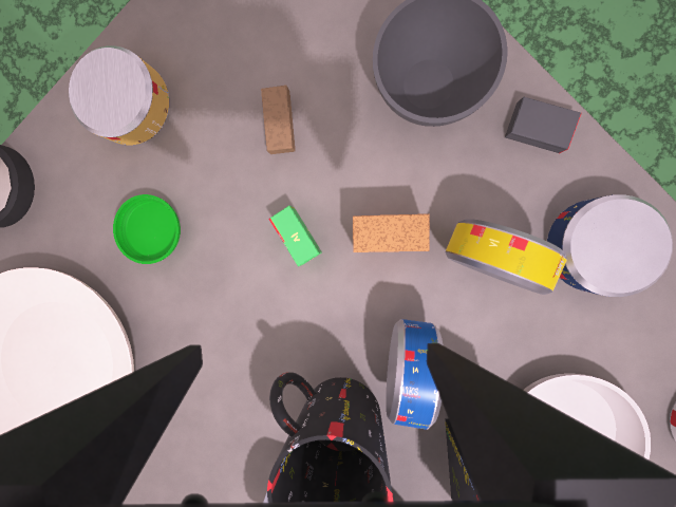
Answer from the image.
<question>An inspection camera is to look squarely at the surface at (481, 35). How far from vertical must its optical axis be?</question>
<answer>about 70 deg</answer>
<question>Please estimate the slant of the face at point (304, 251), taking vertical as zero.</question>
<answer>about 90 deg</answer>
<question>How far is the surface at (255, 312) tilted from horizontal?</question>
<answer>about 0 deg</answer>
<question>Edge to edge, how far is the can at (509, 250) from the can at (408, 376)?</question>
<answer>about 57 millimetres</answer>
